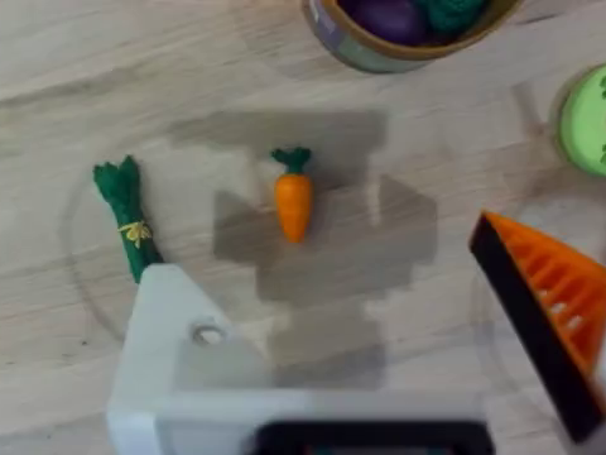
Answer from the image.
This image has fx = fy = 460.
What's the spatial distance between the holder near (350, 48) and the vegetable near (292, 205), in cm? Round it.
12 cm
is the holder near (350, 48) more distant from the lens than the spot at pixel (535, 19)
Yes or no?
no
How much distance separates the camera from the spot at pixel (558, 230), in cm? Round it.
41 cm
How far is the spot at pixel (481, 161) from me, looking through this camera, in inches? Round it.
16 in
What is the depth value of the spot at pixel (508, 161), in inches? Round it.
16 in
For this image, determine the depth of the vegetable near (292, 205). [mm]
360 mm
